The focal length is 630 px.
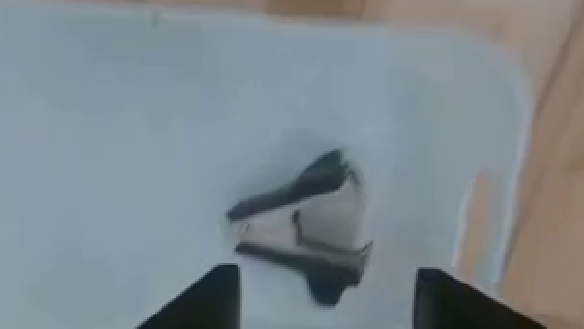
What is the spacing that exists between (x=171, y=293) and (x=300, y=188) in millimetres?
74

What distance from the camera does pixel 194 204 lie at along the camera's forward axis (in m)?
0.256

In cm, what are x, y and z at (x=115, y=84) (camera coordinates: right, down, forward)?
(-6.9, -3.1, 24.4)

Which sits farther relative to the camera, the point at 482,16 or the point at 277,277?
the point at 277,277

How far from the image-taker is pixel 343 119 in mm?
246

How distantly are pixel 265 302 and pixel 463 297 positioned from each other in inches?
7.15

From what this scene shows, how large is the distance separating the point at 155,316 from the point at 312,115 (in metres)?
0.169

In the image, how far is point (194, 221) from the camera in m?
0.258

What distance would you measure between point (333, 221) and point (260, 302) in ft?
0.174

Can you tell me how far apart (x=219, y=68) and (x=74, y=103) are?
0.195 ft

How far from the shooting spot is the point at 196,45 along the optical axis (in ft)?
0.788

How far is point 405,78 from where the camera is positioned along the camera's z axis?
24.4 centimetres

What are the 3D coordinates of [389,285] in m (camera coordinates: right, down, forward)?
(0.040, 0.050, 0.258)

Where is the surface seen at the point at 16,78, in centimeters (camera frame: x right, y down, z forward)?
(-10.8, -3.3, 24.2)

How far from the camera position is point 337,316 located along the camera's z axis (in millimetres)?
262

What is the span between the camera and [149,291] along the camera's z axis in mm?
265

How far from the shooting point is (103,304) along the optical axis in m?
0.262

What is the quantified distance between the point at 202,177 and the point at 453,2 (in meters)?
0.118

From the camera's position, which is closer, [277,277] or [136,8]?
[136,8]

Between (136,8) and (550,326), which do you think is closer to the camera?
(136,8)

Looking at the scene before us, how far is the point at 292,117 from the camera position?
24.6 centimetres
